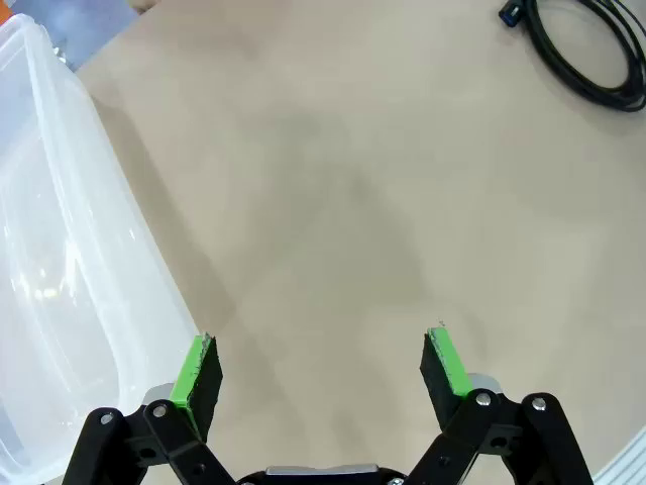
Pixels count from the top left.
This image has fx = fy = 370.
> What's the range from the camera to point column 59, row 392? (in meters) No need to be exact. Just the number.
0.25
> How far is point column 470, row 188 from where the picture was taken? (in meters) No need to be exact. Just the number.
0.24
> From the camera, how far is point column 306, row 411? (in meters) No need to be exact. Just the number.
0.24
